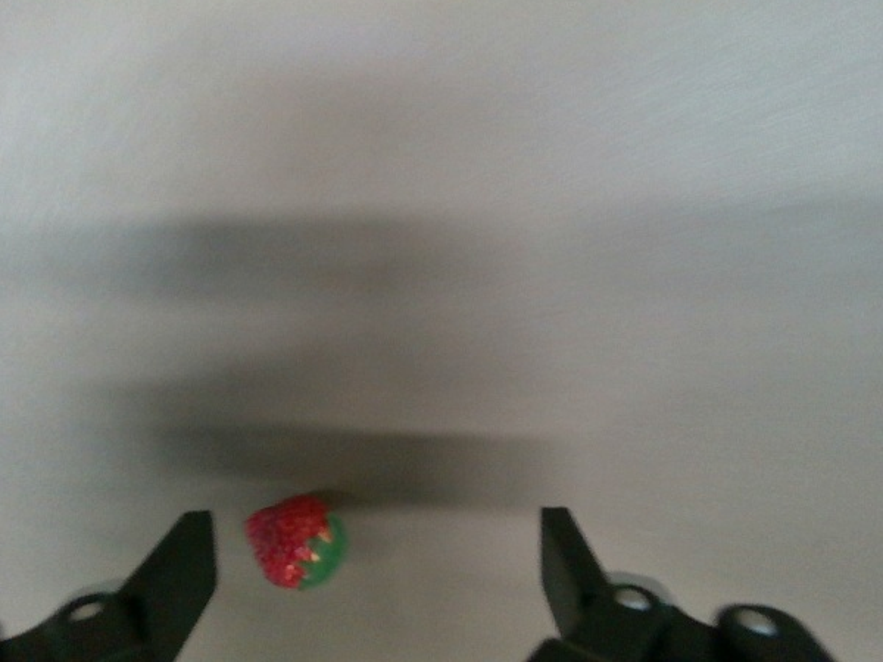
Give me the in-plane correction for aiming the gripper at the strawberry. It needs 0.031 m left and 0.025 m down.
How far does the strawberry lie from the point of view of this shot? I'd estimate 0.202 m.
